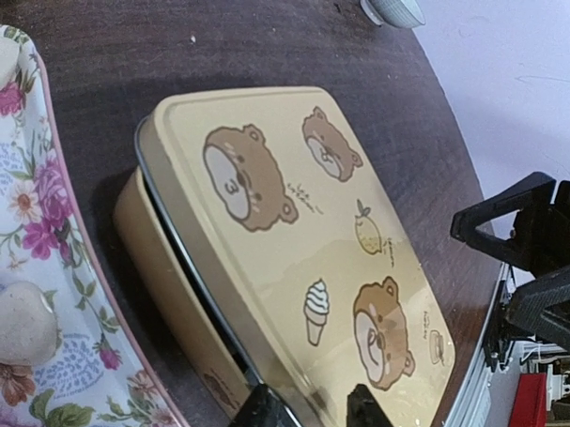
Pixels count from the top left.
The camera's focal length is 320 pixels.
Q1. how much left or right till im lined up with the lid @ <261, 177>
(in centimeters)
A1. 1.7 cm left

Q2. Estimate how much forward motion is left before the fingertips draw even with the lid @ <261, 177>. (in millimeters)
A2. 42 mm

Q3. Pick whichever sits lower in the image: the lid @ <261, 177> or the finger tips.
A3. the finger tips

